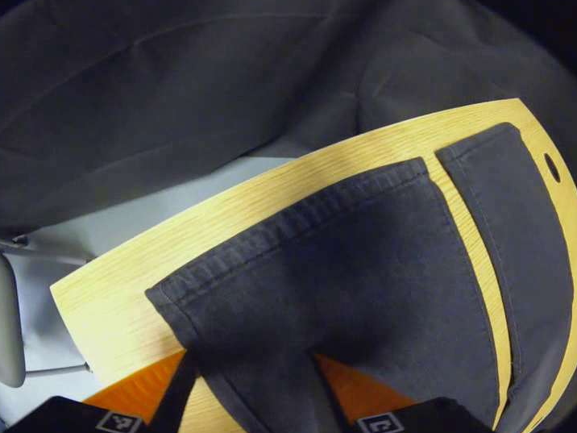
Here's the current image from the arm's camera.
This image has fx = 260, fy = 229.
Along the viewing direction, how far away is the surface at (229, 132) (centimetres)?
73.2 centimetres
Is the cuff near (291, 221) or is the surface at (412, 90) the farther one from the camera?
the surface at (412, 90)
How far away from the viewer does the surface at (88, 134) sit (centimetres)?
49.0 centimetres
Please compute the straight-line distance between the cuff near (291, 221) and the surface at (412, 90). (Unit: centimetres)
70.7 centimetres
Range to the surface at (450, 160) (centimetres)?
19.4 centimetres
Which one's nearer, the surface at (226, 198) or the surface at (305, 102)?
the surface at (226, 198)
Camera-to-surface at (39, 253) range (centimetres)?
59.9 centimetres
